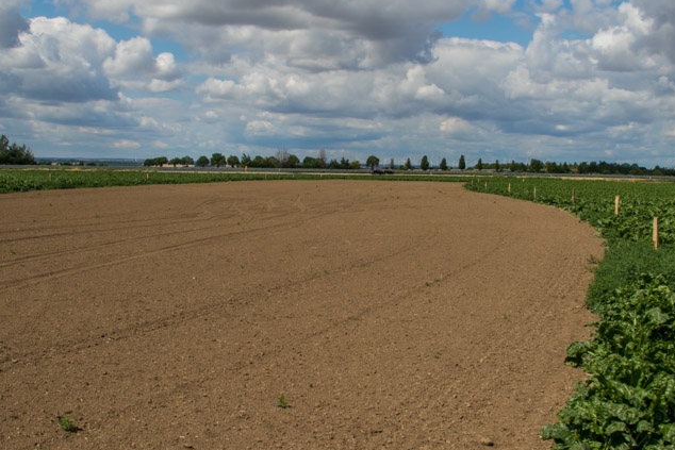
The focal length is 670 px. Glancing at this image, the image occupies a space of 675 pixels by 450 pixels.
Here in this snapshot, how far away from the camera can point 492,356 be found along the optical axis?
9762 millimetres

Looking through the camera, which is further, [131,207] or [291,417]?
[131,207]

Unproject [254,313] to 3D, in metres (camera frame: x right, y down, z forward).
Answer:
(-1.47, 1.57, 11.88)

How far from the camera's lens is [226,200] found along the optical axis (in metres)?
39.0

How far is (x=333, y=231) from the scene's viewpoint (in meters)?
24.6

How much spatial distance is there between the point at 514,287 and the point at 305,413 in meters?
8.48

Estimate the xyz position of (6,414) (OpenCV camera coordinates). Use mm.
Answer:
(-3592, 2060, 7237)

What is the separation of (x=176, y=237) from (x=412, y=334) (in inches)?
505

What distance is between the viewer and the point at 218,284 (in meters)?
14.2

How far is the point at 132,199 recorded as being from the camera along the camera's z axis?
3813 centimetres

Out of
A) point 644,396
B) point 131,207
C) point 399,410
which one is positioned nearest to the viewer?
point 644,396

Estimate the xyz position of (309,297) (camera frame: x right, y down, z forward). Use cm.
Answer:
(-56, 144, 1329)

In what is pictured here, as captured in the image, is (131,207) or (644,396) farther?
(131,207)

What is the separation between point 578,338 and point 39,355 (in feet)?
26.9

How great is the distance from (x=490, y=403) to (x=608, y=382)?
168 cm

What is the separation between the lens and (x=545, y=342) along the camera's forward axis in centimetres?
1064

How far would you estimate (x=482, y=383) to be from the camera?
28.4 feet

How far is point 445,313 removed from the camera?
40.2 ft

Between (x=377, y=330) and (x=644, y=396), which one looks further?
(x=377, y=330)

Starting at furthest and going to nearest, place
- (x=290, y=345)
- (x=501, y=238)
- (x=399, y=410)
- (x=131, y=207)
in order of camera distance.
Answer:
(x=131, y=207)
(x=501, y=238)
(x=290, y=345)
(x=399, y=410)

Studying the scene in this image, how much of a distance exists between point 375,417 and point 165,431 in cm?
228

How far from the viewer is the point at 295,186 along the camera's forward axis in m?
58.7

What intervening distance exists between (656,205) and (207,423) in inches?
1267
